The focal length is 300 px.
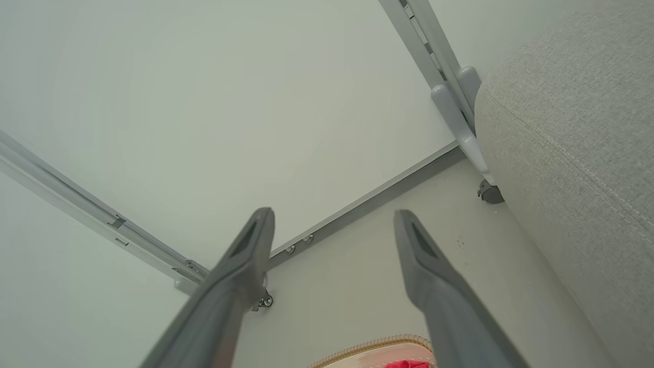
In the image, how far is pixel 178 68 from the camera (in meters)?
0.69

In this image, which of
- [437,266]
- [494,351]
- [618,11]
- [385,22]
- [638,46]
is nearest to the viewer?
[494,351]

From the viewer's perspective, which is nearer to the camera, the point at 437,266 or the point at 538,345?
the point at 437,266

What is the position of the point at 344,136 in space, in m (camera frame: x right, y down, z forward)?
(0.047, -0.124, 0.786)

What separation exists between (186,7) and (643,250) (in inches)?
30.76

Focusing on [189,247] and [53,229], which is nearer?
[53,229]

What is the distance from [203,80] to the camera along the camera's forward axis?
707mm

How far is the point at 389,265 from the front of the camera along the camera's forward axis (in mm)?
750

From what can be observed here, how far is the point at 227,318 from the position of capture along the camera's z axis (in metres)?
0.07

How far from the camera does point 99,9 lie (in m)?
0.62

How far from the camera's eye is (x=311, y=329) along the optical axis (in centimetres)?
77.7

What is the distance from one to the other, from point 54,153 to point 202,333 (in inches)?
41.35

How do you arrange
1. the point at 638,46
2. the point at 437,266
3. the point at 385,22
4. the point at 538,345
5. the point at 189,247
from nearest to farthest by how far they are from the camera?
the point at 437,266, the point at 638,46, the point at 538,345, the point at 385,22, the point at 189,247

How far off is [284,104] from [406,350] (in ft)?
1.90

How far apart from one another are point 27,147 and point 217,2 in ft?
2.25

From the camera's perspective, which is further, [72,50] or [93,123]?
[93,123]

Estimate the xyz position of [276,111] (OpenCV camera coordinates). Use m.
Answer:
(-0.126, -0.180, 0.751)

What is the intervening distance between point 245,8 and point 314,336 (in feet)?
2.55

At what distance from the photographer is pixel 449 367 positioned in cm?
6.5

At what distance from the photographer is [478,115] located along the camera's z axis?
1.491 ft

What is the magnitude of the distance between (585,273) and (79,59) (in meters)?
0.97

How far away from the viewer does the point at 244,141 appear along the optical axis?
31.28 inches

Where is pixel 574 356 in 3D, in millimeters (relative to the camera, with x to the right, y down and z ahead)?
(352, 244, 411)
